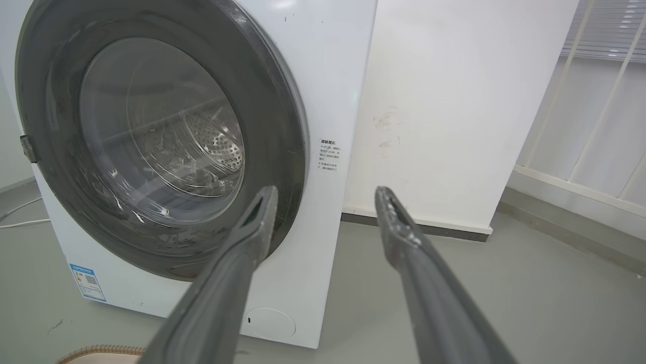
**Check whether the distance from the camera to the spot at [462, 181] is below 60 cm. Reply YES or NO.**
NO.

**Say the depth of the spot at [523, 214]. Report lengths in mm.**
About 1261 mm.

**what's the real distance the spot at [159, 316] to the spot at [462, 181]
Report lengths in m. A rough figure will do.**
About 1.09 m.

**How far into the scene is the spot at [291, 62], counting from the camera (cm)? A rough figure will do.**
About 34 cm.

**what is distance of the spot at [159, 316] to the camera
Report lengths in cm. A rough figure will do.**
About 62 cm.

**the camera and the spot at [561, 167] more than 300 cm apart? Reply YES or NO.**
NO.

